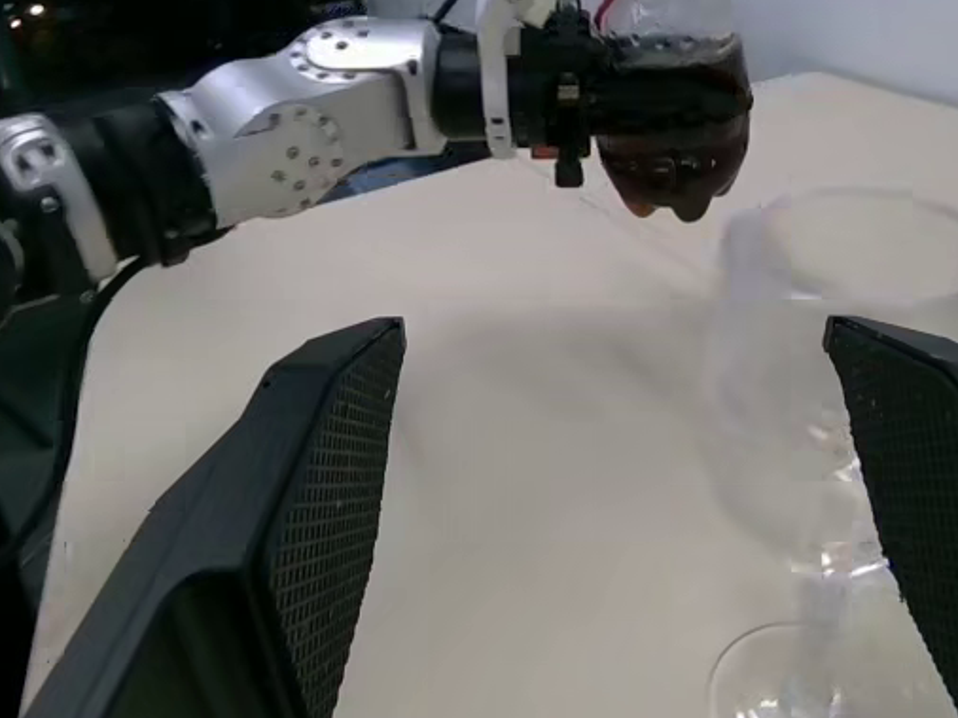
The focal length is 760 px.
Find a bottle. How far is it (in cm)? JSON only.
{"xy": [665, 21], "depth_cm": 32.8}
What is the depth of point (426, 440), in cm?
40.4
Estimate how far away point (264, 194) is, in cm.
32.9
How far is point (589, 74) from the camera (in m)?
0.33
